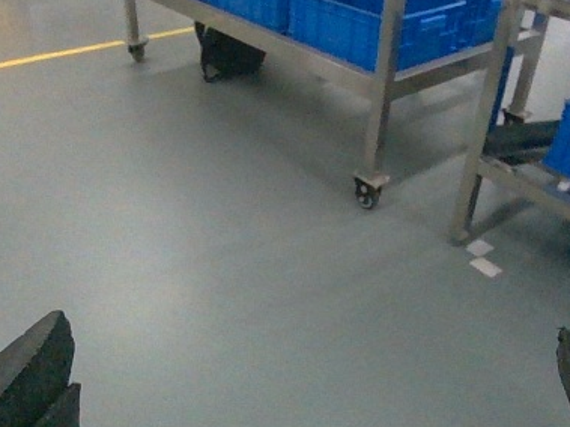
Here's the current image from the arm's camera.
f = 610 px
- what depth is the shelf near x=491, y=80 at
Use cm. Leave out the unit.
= 139.1
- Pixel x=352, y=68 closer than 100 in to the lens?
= yes
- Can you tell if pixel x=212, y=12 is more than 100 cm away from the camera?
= yes
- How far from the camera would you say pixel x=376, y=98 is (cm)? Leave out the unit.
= 160.1
